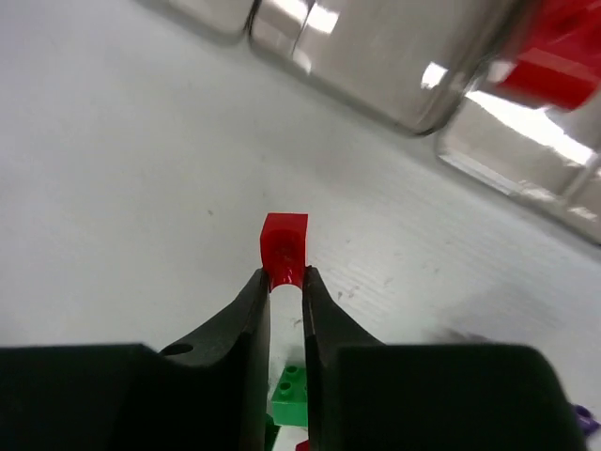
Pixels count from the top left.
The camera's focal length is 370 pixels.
What depth does the camera see the small red lego at? A rough figure will do.
Answer: Approximately 5 inches
Report the longest visible dimension of the small red lego. A rough figure will do.
Answer: Approximately 1 inch
Depth to the containers, please. A rough figure will do.
Answer: Approximately 7 inches
